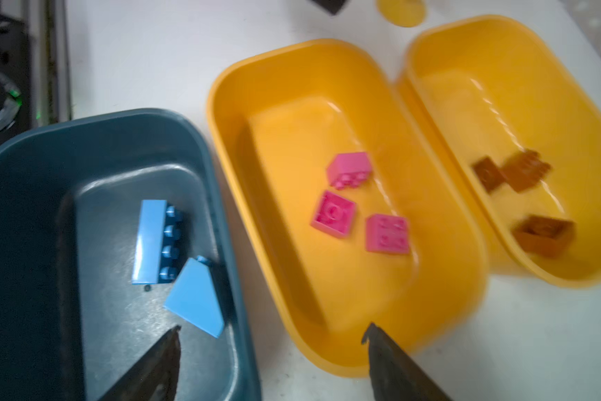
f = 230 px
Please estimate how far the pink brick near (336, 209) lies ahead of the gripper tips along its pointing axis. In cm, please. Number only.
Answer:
13.4
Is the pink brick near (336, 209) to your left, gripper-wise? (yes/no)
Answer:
No
